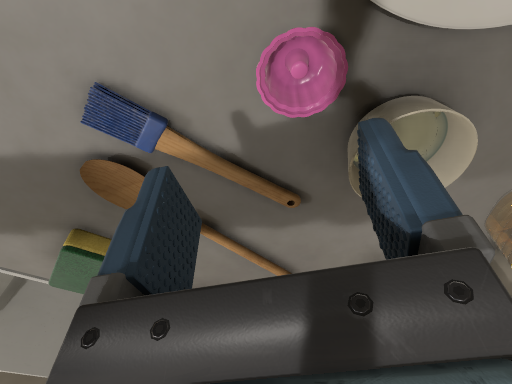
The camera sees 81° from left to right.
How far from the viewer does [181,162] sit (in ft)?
0.912

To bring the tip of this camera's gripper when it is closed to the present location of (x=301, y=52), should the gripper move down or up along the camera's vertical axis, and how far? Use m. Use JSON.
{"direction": "up", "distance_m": 0.091}

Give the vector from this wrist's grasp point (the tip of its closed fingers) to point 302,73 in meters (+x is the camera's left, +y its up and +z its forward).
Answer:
(-0.026, 0.074, 0.071)

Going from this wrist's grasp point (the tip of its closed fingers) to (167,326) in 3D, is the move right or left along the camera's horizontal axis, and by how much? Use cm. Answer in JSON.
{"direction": "left", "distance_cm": 2.5}

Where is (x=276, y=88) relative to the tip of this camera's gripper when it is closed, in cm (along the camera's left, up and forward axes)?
(-0.9, 6.9, 8.6)

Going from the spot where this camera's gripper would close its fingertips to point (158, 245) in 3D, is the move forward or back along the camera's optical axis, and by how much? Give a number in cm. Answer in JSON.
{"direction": "back", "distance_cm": 2.6}

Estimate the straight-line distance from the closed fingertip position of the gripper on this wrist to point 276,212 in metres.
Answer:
0.200

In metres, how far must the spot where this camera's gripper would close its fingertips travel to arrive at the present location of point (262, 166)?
0.152

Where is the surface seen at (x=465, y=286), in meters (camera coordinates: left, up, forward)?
(-0.039, -0.018, 0.056)

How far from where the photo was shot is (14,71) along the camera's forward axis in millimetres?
218

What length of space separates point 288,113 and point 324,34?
0.180 ft

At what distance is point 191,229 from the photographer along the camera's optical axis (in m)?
0.135

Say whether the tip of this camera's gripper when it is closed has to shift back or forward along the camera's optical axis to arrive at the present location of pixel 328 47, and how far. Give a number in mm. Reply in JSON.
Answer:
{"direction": "forward", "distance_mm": 65}

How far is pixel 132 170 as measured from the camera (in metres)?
0.274

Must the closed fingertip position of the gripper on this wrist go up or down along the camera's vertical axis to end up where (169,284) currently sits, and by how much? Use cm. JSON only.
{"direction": "down", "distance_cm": 3.9}

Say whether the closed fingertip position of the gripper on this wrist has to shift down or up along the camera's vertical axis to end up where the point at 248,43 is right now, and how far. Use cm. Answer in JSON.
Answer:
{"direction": "up", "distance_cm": 9.6}

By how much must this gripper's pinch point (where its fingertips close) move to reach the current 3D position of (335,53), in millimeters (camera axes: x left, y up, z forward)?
(-44, 81, 56)

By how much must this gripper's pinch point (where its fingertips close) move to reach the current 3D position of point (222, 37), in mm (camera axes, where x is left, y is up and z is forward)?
(28, 99, 72)

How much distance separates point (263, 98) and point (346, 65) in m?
0.057

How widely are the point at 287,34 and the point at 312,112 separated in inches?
2.19
